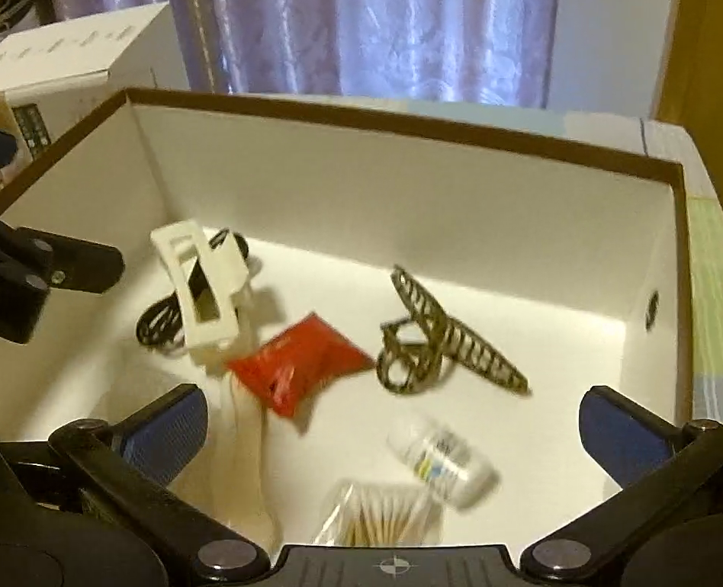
How far away from the viewer does the spot at (352, 527) sit? (in inches) Roughly is fine. Digits only. Answer: 9
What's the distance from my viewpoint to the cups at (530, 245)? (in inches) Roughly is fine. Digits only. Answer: no cups visible
Tell me the distance between the camera and the red packet. (in inches) Roughly is fine. Digits only. Answer: 12
From the camera's point of view, is the spot at (638, 326) or the white printed carton at (75, 54) farther away? Answer: white printed carton at (75, 54)
Which lies at the greater depth: the small white bottle or the spot at (357, 257)? Answer: spot at (357, 257)
